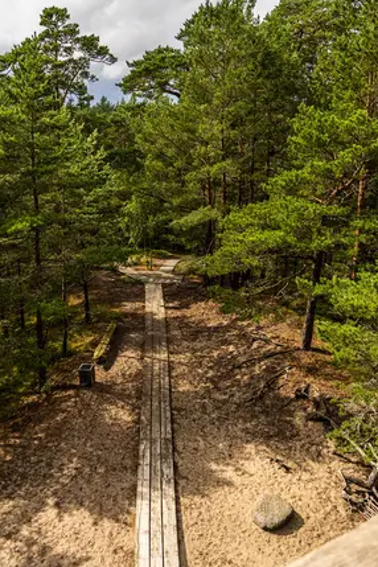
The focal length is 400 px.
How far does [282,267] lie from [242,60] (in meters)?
9.00

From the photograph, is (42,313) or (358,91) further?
(42,313)

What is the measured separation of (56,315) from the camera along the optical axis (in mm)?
13673

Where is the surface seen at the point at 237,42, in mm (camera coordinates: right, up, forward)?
(2024, 10083, 16079)

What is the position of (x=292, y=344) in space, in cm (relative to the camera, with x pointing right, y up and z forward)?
(395, -226, 1603)

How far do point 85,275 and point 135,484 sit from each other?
31.6 ft

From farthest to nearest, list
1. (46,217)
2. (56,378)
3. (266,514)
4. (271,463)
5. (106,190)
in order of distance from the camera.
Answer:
(106,190), (56,378), (46,217), (271,463), (266,514)

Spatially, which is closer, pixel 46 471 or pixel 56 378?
pixel 46 471

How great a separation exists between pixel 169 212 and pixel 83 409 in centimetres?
1343

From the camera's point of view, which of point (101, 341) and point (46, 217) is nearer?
point (46, 217)

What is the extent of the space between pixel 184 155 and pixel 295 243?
37.6ft

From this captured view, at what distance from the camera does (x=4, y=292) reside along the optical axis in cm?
1324

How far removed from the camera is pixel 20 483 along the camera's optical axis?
10.8 m

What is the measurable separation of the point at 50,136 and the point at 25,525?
10.7 meters

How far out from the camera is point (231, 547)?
8882 millimetres

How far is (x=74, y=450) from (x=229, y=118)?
14.0 m

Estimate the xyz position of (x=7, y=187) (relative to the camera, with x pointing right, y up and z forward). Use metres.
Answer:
(-5.83, 3.11, 12.42)

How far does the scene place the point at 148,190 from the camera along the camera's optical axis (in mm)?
24442

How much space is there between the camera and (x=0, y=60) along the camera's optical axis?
25.4 metres

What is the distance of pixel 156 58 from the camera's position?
27.5 meters

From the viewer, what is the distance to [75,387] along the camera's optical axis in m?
14.7

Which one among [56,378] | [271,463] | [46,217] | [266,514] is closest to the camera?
[266,514]

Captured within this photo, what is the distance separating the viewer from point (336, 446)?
11.2m
